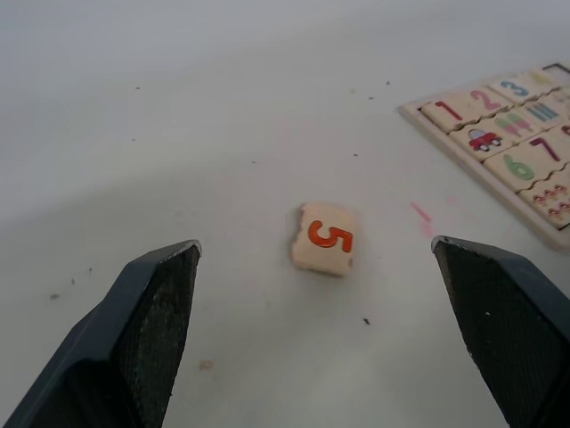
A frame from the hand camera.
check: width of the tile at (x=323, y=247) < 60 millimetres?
Yes.
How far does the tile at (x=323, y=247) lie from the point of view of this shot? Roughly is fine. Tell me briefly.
In this image, the depth of the tile at (x=323, y=247) is roughly 0.16 metres.
